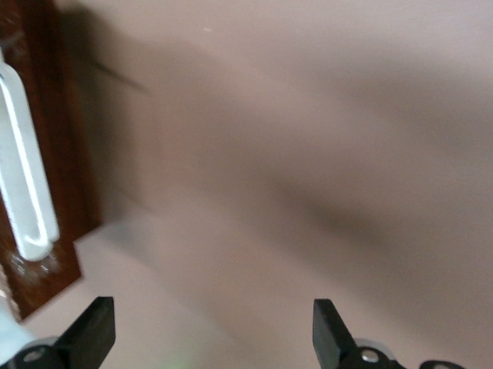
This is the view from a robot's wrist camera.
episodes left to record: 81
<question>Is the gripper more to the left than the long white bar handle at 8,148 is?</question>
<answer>Nope.</answer>
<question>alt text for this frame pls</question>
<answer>Black gripper fingers in front of a plain beige surface, with a dark brown wood-like piece and a glossy white part at the left.</answer>
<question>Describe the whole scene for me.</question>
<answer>Two black gripper fingers reach in from the bottom edge, over a plain, pale pinkish-beige surface with soft shadows across it. On the left is a dark reddish-brown, wood-like piece with a long, glossy white part on it. Most of the rest of the view is empty.</answer>
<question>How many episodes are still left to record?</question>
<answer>There are 81 episodes left to record.</answer>
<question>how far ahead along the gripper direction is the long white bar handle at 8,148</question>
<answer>0.166 meters.</answer>
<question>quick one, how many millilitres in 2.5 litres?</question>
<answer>2500 ml</answer>
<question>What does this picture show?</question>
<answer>It shows a gripper's view of a mostly bare, shadowed pale surface, with a dark brown object carrying a shiny white elongated part at the left edge.</answer>
